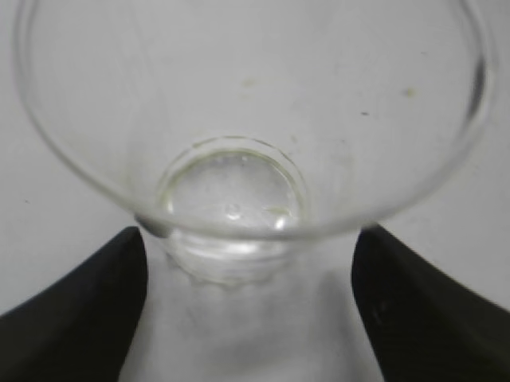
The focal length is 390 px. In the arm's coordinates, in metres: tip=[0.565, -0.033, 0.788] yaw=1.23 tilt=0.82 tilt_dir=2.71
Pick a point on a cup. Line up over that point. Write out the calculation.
Cup: at (239, 191)
Where the gripper would land: (248, 266)
Offset right in the image ≈ -0.002 m
Offset up in the image ≈ 0.029 m
Image right, in the arm's axes = (cos(yaw), sin(yaw)) = (cos(1.23), sin(1.23)) = (0.334, 0.942)
Image up, in the arm's axes = (-sin(yaw), cos(yaw)) = (-0.942, 0.334)
Move = offset right × image right + offset up × image up = -0.002 × (0.334, 0.942) + 0.029 × (-0.942, 0.334) = (-0.028, 0.008) m
Target = tip + move = (0.565, -0.033) + (-0.028, 0.008) = (0.537, -0.025) m
Length of the move = √((-0.028)² + 0.008²) = 0.029 m
Lined up to begin with (within 0.02 m)? 0.029 ≥ 0.02, so no
